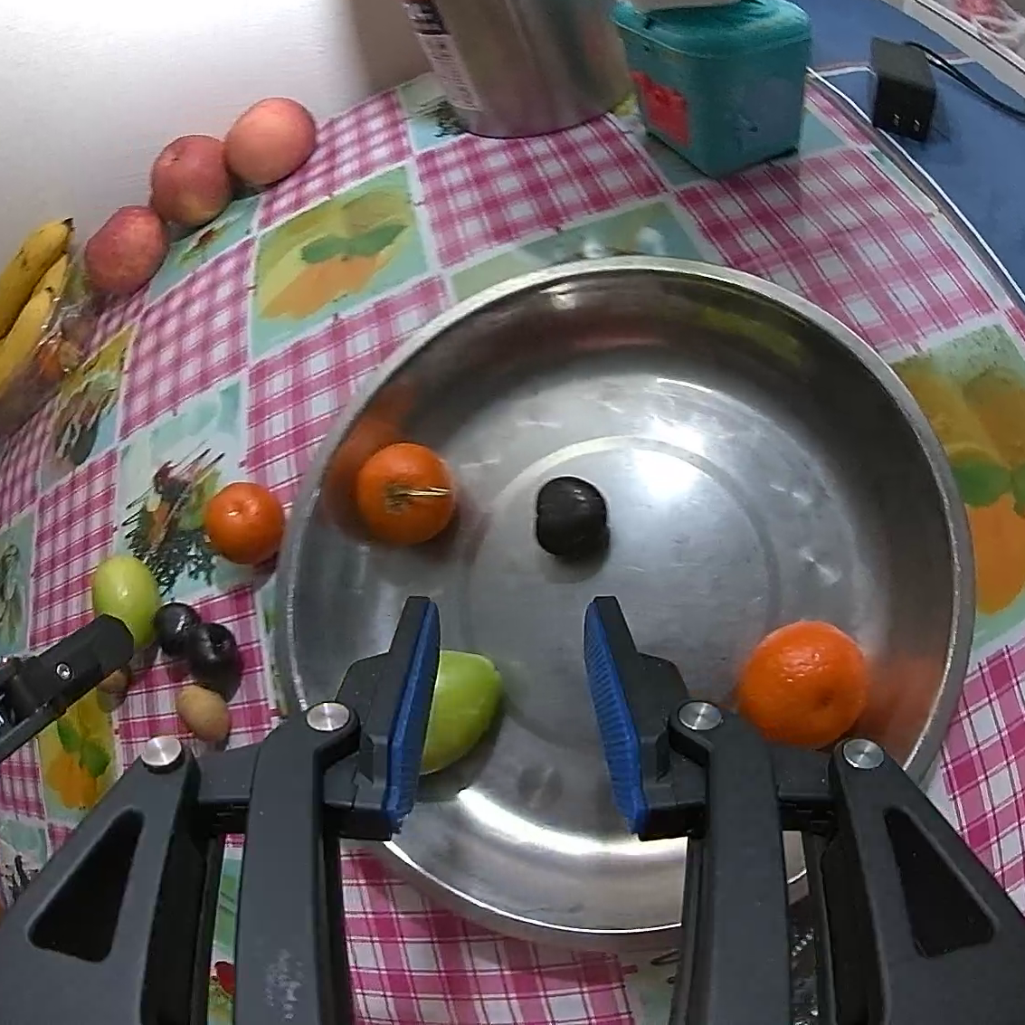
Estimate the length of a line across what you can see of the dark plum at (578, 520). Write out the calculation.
Actual size ≈ 2.4 cm
Opposite edges: (536, 520), (608, 520)
Size in pixels = 608 - 536 = 72 px
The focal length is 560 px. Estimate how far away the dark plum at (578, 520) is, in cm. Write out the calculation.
Depth = focal length × actual size / size in pixels = 560 × 2.4 / 72 = 18.7 cm
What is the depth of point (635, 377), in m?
0.209
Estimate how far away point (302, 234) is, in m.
0.316
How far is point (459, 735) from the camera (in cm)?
15.7
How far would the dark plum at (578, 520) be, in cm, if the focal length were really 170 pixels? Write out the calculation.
Depth = focal length × actual size / size in pixels = 170 × 2.4 / 72 = 5.7 cm
